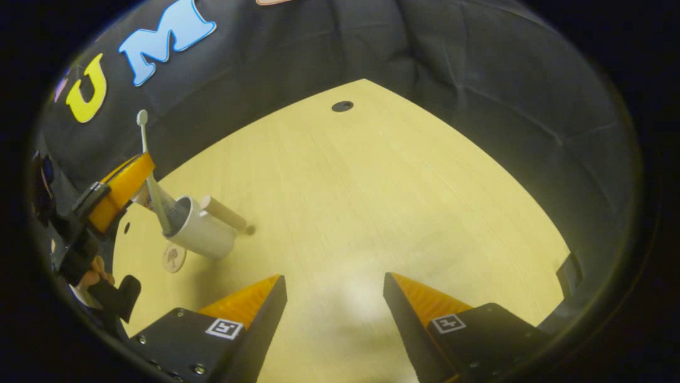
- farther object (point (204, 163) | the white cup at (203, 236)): Point (204, 163)
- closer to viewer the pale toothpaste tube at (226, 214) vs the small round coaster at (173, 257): The pale toothpaste tube
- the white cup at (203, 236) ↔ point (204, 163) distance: 35.4 centimetres
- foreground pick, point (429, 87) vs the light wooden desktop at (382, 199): The light wooden desktop at (382, 199)
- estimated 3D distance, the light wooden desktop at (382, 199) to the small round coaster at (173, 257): 42.9 centimetres
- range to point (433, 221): 23.8 centimetres
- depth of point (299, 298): 21.2 centimetres
